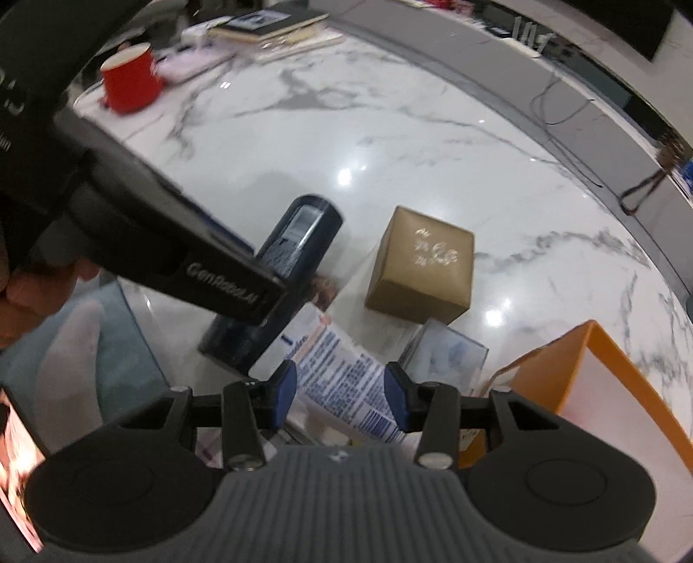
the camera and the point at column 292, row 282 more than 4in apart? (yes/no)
yes
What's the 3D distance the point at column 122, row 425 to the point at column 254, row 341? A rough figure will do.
5in
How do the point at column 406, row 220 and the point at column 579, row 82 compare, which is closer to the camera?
the point at column 406, row 220
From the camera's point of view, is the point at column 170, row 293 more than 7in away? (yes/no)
no
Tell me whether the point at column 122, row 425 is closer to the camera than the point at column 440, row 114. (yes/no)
yes
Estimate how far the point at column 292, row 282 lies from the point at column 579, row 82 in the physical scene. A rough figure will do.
72in
